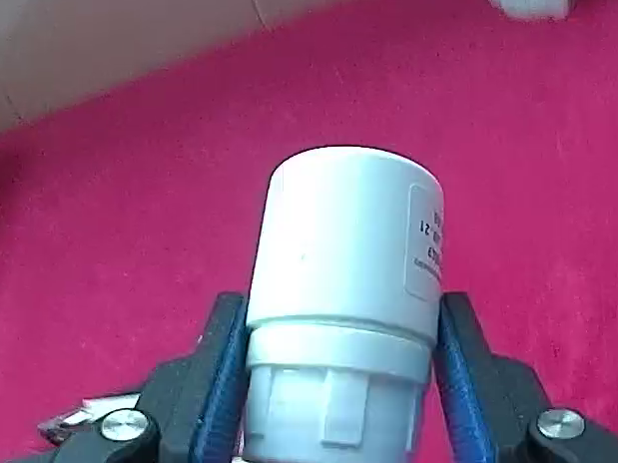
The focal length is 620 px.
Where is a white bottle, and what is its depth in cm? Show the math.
Pixel: (344, 294)
Edge pixels: (248, 299), (436, 318)
Span in the image = sqrt((436 - 248)^2 + (318 - 299)^2) = 189 px
Real span ≈ 3.3 cm
Distance = focal length * real span / span in the image = 620 * 3.3 / 189 = 10.8 cm
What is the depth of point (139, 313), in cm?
25.1
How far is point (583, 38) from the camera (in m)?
0.309
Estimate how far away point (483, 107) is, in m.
0.291
